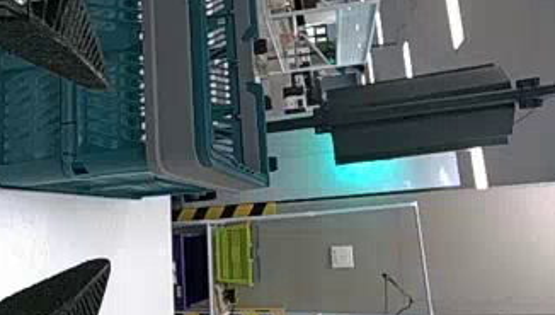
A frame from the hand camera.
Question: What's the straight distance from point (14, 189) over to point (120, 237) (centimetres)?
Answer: It comes to 21.3cm.

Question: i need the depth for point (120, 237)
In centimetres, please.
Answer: Close to 55.2cm.

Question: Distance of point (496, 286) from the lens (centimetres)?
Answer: About 205.1cm from the camera.

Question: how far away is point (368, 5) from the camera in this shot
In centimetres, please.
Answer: Close to 182.9cm.

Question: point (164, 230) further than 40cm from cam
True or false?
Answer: True

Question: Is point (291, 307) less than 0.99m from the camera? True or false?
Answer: False

